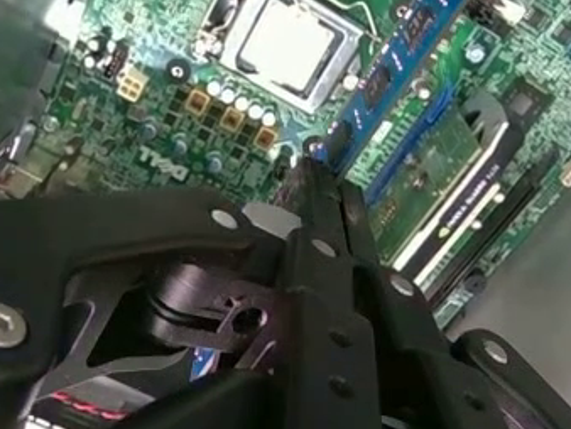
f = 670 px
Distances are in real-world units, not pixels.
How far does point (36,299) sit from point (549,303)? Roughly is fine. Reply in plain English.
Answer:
About 277 millimeters.
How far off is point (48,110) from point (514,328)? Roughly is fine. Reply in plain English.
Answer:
Just about 251 millimeters.
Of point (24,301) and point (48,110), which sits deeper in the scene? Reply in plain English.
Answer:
My answer is point (48,110).
